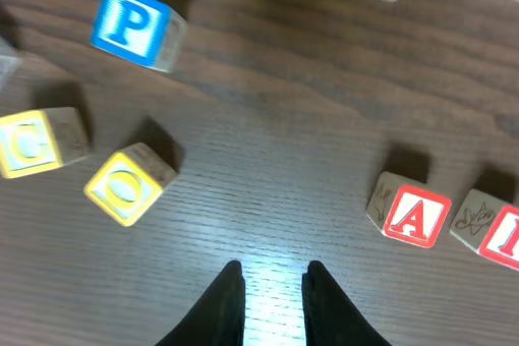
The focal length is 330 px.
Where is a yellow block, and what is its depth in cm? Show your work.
Pixel: (20, 137)
Edges: (15, 114), (30, 174)
Apparent span = √((30 − 15)² + (174 − 114)²) = 62 px
Actual span ≈ 3.0 cm
Depth = focal length × actual span / apparent span = 330 × 3.0 / 62 = 16.0 cm
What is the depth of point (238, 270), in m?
0.088
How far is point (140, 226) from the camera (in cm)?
20.3
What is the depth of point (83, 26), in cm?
18.0
